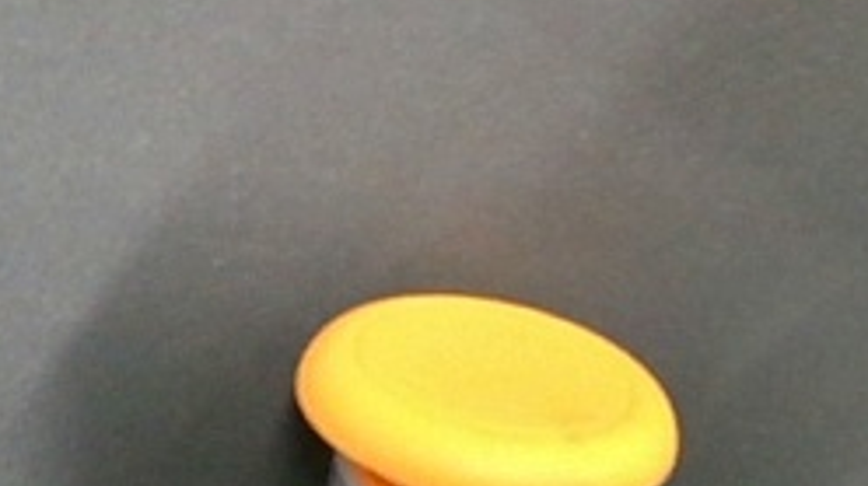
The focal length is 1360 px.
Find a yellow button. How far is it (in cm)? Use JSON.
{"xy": [481, 403], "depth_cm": 13.2}
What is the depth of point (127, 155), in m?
0.148
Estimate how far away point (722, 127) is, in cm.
15.5
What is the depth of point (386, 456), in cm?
12.7
